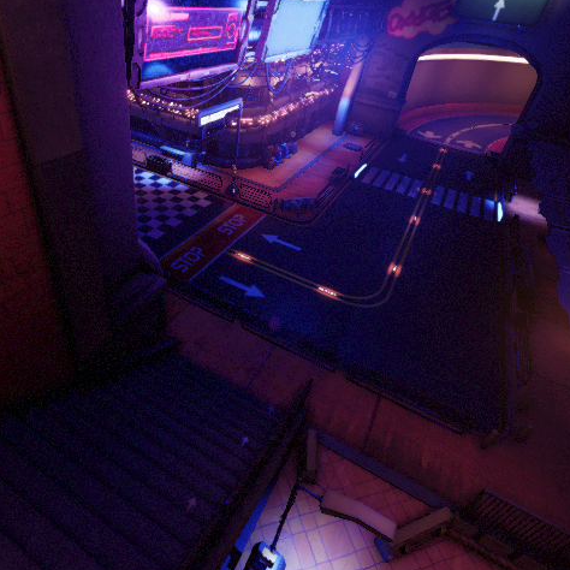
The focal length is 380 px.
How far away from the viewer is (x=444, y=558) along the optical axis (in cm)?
1321

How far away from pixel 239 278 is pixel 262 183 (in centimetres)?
1286

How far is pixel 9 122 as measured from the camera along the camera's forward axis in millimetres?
6682

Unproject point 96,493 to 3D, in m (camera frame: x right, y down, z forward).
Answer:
(-4.26, 4.66, 8.67)

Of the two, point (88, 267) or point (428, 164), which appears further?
point (428, 164)

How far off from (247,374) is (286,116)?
1121 inches

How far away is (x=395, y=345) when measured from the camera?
20276 mm

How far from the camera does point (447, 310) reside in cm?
2320

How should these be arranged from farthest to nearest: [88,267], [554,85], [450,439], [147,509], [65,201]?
[554,85] > [450,439] > [88,267] > [147,509] > [65,201]

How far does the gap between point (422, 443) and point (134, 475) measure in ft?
36.7

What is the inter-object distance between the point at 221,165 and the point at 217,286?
52.6ft

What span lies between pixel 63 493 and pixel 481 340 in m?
20.3

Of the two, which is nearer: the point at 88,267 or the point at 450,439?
the point at 88,267

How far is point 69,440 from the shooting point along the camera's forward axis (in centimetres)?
974

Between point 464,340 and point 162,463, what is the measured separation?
16813mm

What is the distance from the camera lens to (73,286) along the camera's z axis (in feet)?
31.6

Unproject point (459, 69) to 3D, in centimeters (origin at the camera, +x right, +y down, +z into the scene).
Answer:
(2665, -3337, 5954)

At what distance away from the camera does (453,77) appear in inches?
2359

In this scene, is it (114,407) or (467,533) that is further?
(467,533)

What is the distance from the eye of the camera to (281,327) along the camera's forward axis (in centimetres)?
1779

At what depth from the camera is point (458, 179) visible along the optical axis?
39966 mm

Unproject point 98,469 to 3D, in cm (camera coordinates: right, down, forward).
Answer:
(-460, 448, 939)

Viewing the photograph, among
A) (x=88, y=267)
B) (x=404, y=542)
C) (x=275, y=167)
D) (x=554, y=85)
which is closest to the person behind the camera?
(x=88, y=267)
